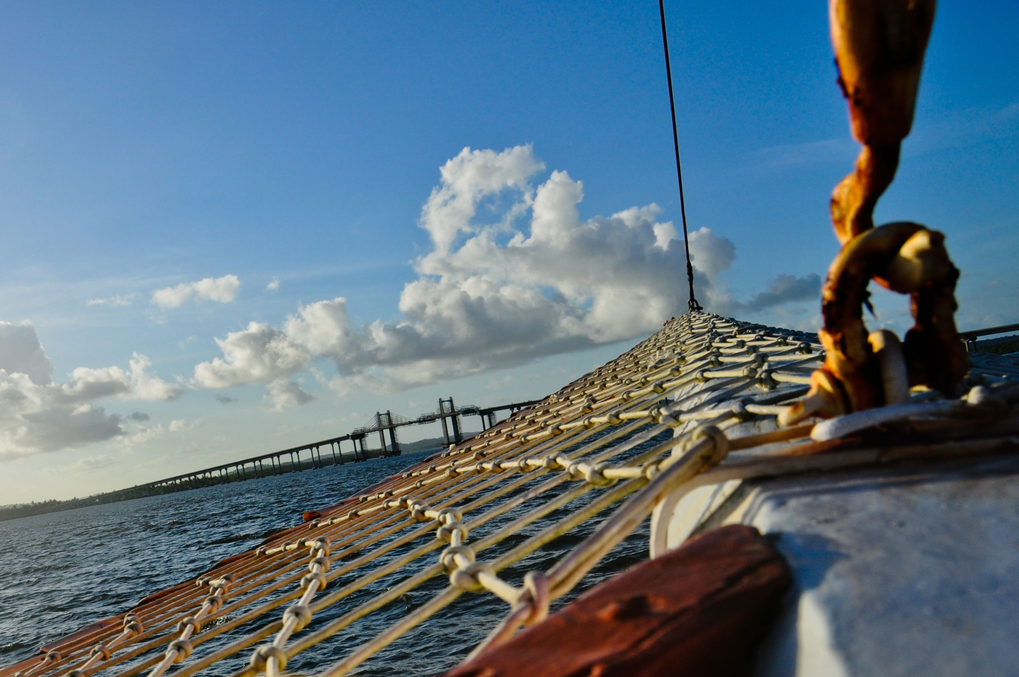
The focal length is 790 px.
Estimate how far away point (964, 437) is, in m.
0.595
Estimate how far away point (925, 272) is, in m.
0.602
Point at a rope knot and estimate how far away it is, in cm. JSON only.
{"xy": [535, 596], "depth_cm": 56.1}
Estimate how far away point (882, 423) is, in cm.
60.6
